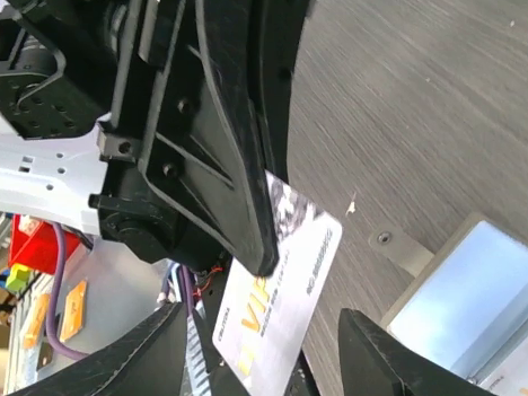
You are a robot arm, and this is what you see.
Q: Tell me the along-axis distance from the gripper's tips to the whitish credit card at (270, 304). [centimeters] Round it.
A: ~2 cm
